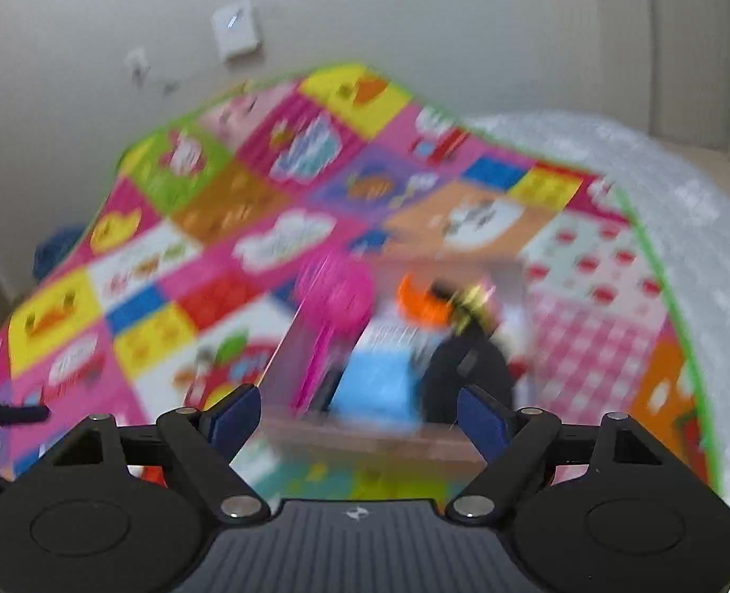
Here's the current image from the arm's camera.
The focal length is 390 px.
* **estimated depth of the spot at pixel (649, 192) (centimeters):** 54.1
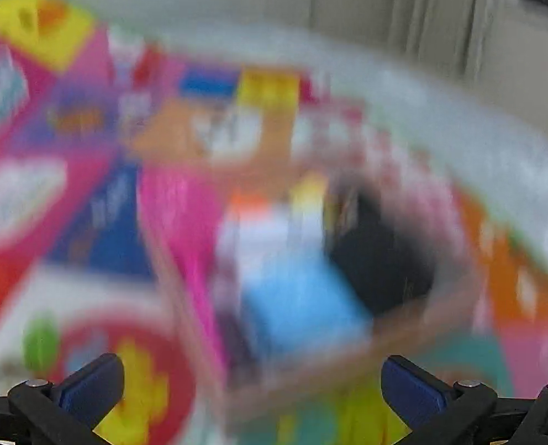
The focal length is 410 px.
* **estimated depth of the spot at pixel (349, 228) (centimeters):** 28.9
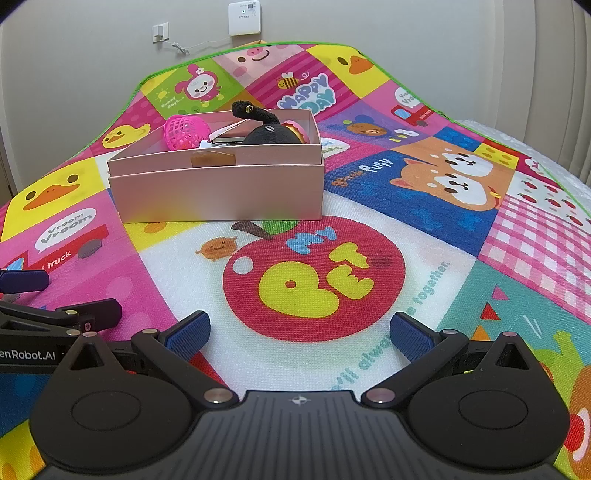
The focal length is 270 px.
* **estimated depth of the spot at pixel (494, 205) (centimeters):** 25.7
